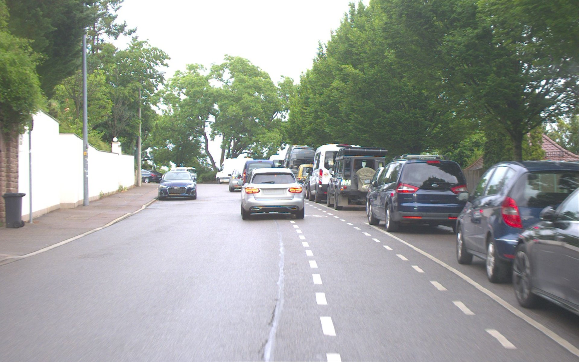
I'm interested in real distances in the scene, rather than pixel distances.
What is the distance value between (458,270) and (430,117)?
22.0 meters

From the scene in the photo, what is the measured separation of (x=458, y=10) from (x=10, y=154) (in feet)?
42.1

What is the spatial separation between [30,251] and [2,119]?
335 inches

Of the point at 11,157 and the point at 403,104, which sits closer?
the point at 11,157

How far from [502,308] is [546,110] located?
50.8 feet

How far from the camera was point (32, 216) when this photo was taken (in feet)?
97.4

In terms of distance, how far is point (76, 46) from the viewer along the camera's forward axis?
128 feet

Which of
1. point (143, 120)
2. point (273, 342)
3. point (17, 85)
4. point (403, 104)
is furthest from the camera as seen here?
point (143, 120)

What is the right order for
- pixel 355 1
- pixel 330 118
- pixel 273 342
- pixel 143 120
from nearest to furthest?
pixel 273 342 < pixel 355 1 < pixel 330 118 < pixel 143 120

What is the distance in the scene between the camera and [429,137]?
37156 millimetres

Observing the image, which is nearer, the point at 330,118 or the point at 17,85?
the point at 17,85

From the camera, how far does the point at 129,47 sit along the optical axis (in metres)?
76.7

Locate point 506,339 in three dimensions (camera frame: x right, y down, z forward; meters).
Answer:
(1.94, 1.43, 9.16)

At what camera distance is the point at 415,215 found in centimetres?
2302

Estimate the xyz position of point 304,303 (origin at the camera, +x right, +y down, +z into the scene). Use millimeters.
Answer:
(183, 1377, 11377)

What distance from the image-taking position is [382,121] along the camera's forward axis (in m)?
37.5

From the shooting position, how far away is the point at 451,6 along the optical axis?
22630mm

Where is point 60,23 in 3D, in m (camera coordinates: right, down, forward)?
(-7.68, -5.16, 34.91)

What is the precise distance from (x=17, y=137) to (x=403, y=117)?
14487mm

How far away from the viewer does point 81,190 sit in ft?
132

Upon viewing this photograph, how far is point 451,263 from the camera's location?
52.9ft

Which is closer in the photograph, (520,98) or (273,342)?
(273,342)

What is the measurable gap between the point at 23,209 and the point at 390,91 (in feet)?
48.6
